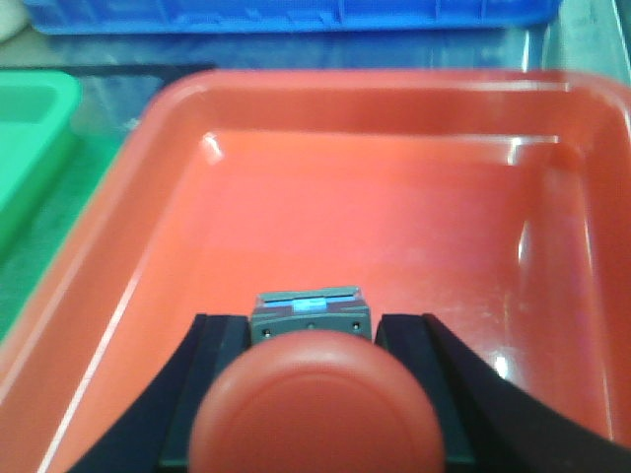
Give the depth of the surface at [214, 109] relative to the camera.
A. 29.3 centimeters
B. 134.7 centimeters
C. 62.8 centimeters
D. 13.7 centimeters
A

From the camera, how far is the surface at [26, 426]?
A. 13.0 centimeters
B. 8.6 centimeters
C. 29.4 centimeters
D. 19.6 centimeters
D

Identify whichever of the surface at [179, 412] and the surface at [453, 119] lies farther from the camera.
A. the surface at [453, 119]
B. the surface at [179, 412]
A

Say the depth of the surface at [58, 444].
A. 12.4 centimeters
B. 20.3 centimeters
B

